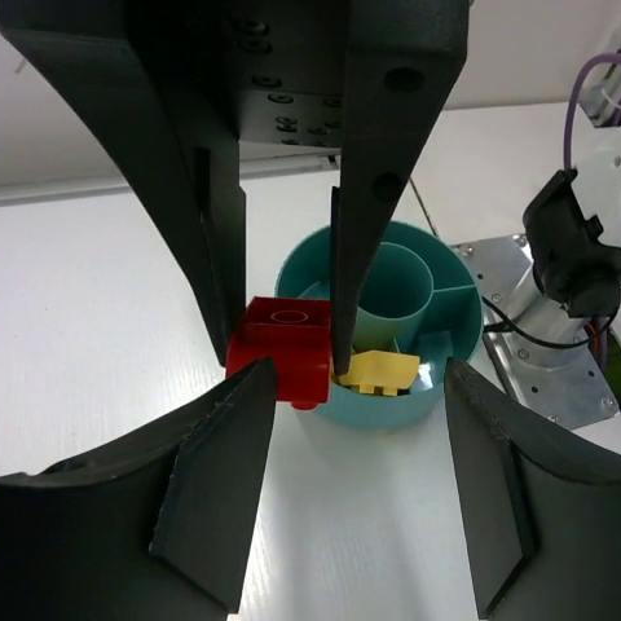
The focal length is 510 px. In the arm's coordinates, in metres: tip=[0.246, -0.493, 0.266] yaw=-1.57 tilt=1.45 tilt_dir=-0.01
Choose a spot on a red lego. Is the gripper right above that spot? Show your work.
Red lego: at (282, 329)
Where the gripper would land: (335, 531)
Offset right in the picture ~ -0.025 m
Offset up in the picture ~ 0.021 m
Picture right, in the arm's axes = (cos(yaw), sin(yaw)) = (cos(-1.57), sin(-1.57)) = (0.001, -1.000)
Picture up, in the arm's axes = (-sin(yaw), cos(yaw)) = (1.000, 0.001)
Move = offset right * picture right + offset up * picture up = -0.025 * (0.001, -1.000) + 0.021 * (1.000, 0.001) = (0.021, 0.025) m
Target = tip + move = (0.246, -0.493) + (0.021, 0.025) = (0.267, -0.468) m
Distance to move = sqrt(0.021**2 + 0.025**2) = 0.033 m
Lined up (within 0.02 m)? 0.033 >= 0.02, so no
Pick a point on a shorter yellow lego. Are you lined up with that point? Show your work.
Shorter yellow lego: at (383, 374)
Where the gripper would land: (335, 531)
Offset right in the picture ~ 0.023 m
Offset up in the picture ~ 0.070 m
Picture right, in the arm's axes = (cos(yaw), sin(yaw)) = (cos(-1.57), sin(-1.57)) = (0.001, -1.000)
Picture up, in the arm's axes = (-sin(yaw), cos(yaw)) = (1.000, 0.001)
Move = offset right * picture right + offset up * picture up = 0.023 * (0.001, -1.000) + 0.070 * (1.000, 0.001) = (0.070, -0.023) m
Target = tip + move = (0.246, -0.493) + (0.070, -0.023) = (0.316, -0.516) m
Distance to move = sqrt(0.070**2 + (-0.023)**2) = 0.074 m
Lined up (within 0.02 m)? 0.074 >= 0.02, so no
